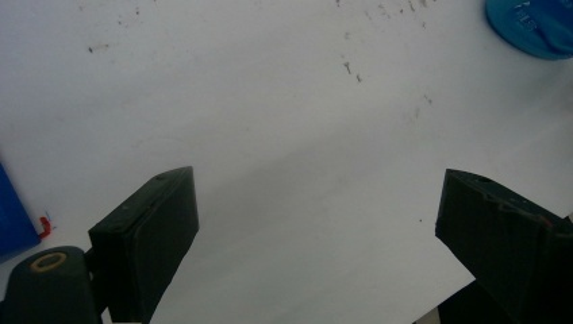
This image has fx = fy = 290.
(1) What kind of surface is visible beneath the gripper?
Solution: A white, marked flat surface
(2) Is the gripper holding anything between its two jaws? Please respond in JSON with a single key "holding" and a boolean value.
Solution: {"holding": false}
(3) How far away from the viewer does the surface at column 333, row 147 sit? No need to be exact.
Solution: It's roughly 18 centimetres from the lens.
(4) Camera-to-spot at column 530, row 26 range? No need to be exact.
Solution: That's 19 centimetres.
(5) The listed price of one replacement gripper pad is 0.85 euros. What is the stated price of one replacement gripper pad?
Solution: 0.85 euros
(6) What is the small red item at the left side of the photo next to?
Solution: A blue object
